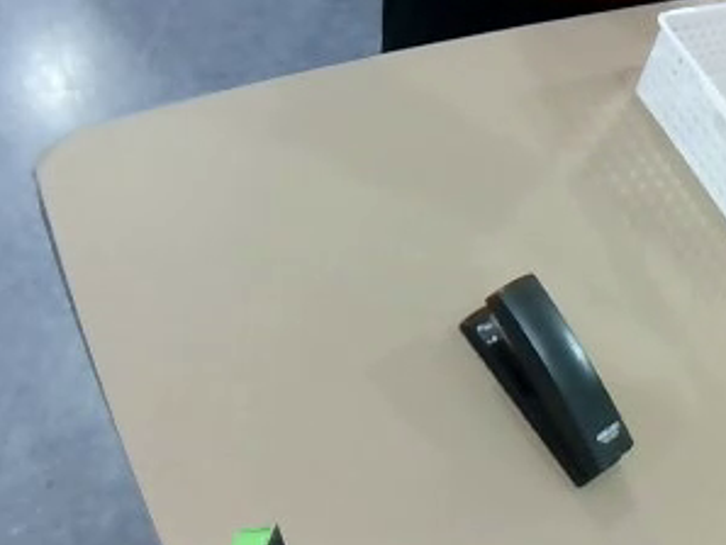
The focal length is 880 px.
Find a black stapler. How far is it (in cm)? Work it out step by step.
Location: (517, 332)
Edge pixels: (492, 294), (612, 462)
Size in the image = √((612 − 492)² + (462 − 294)²) = 206 px
True size ≈ 11.2 cm
Distance from the camera = focal length × true size ÷ size in the image = 880 × 11.2 ÷ 206 = 47.8 cm
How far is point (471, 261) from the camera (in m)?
0.546
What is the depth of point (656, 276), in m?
0.579
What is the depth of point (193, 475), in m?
0.436
